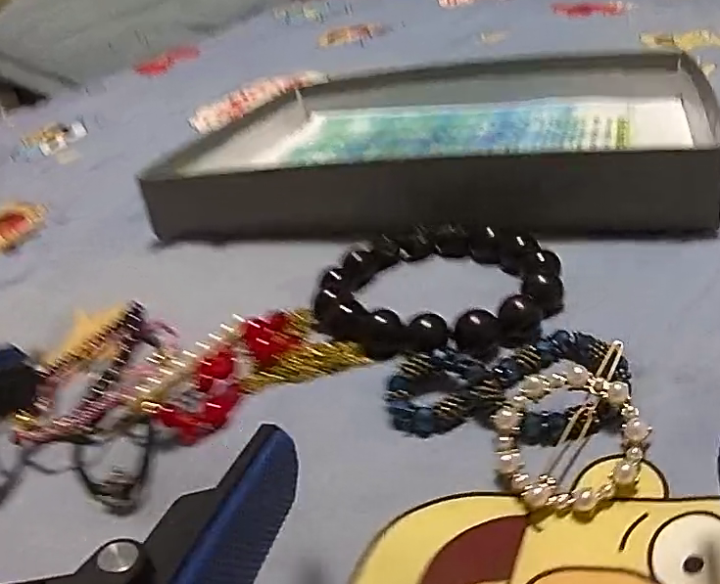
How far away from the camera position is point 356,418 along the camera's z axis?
17.1 cm

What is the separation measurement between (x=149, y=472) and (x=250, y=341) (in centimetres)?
5.7

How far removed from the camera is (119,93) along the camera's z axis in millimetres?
751

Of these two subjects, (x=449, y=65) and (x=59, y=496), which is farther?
(x=449, y=65)

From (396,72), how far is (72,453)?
1.080ft

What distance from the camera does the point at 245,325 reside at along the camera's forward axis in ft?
0.686

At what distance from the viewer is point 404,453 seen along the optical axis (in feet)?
0.524

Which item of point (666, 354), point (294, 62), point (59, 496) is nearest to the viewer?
point (666, 354)

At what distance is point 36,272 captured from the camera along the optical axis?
1.117 feet

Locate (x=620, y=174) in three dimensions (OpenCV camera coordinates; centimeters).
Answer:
(9.5, -4.4, 20.5)

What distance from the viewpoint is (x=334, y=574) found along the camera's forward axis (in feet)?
0.453

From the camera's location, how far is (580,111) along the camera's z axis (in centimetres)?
35.3

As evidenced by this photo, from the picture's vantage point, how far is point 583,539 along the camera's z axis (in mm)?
127

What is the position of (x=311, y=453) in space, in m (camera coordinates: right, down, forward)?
(-0.015, 0.045, 0.166)

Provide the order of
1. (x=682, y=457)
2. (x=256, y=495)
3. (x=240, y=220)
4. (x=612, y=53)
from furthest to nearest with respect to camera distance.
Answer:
(x=612, y=53) → (x=240, y=220) → (x=682, y=457) → (x=256, y=495)

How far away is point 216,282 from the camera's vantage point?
10.54 inches

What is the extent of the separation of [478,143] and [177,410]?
239 mm

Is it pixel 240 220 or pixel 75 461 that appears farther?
pixel 240 220

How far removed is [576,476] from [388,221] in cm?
14.7

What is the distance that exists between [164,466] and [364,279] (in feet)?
0.333

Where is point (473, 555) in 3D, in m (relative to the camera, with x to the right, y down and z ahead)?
(0.025, 0.063, 0.133)

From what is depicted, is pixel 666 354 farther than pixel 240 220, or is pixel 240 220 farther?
pixel 240 220

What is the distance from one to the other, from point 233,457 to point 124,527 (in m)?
0.046
